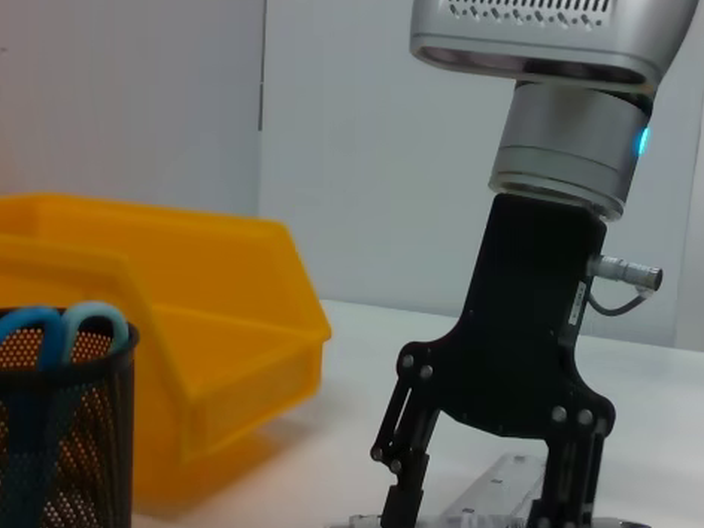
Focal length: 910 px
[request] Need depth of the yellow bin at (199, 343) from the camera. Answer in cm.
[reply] about 54.3 centimeters
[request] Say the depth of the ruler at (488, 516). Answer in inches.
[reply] about 16.6 inches
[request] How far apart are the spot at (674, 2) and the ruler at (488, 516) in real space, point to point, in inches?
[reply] about 9.8 inches
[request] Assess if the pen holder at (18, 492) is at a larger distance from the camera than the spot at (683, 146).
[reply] no
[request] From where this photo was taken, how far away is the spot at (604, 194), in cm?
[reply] about 31.7 centimeters
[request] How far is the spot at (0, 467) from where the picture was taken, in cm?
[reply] about 30.2 centimeters
